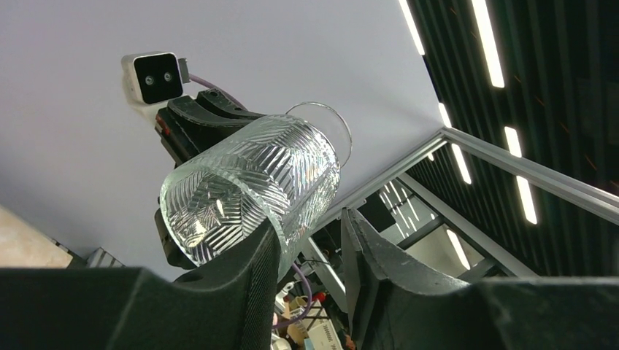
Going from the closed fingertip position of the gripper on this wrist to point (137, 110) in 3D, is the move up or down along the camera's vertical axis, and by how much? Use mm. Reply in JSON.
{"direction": "up", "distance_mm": 80}

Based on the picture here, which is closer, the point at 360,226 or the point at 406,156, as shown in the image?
the point at 360,226

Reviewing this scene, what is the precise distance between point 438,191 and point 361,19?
4.376 m

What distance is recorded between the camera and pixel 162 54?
28.7 centimetres

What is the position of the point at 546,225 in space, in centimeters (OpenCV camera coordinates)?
(221.7, 48.5, 298.5)

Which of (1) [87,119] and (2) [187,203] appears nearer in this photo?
(2) [187,203]

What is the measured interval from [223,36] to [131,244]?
0.554 m

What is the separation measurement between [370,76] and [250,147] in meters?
0.698

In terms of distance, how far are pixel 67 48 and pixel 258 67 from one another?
0.363 meters

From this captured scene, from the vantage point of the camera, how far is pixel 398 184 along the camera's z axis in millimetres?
5500

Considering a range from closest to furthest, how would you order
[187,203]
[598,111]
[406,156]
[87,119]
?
[187,203], [87,119], [406,156], [598,111]

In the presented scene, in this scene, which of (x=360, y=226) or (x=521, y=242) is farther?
(x=521, y=242)

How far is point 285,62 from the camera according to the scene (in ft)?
2.348

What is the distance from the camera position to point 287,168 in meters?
0.150

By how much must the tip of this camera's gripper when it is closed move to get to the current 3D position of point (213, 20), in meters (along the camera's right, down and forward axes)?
(-0.208, -0.336, 0.494)

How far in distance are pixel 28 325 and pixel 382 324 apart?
5.4cm

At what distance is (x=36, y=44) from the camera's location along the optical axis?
0.578m

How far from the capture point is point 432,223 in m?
4.784

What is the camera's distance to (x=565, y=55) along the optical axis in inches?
69.66

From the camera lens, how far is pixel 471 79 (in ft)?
8.499

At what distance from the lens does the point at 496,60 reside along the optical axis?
7.077 feet

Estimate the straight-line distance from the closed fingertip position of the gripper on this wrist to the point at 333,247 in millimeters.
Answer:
986

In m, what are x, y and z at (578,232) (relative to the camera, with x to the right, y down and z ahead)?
(2.240, 0.492, 2.645)

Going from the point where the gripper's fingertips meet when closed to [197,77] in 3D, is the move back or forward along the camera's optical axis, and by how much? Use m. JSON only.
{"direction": "forward", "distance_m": 0.507}

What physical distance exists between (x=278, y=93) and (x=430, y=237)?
4545 millimetres

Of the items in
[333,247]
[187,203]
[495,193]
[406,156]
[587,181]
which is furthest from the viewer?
[495,193]

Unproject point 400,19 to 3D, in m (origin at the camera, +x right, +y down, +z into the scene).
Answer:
(0.204, -0.371, 0.745)
